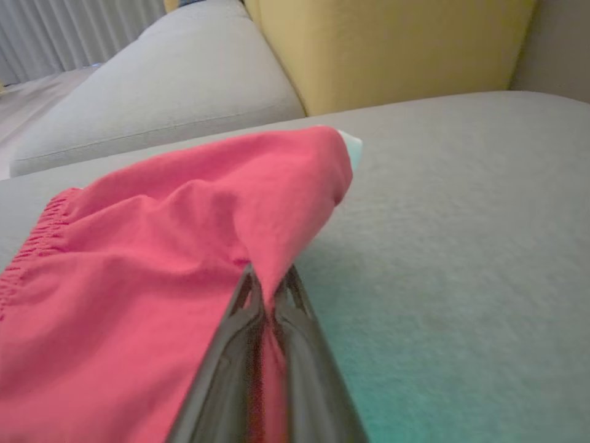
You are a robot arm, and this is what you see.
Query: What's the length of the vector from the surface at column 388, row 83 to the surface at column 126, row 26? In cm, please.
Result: 352.2 centimeters.
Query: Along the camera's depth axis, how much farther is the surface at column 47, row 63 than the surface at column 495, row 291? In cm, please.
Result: 278.6 centimeters.
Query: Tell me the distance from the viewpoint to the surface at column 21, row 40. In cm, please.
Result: 277.7 centimeters.
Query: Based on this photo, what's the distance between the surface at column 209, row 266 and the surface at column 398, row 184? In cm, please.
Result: 16.6 centimeters.
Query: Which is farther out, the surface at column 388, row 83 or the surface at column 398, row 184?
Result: The surface at column 388, row 83.
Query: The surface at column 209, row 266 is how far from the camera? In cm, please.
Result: 10.4 centimeters.
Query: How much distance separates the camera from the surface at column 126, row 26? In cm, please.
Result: 295.2 centimeters.
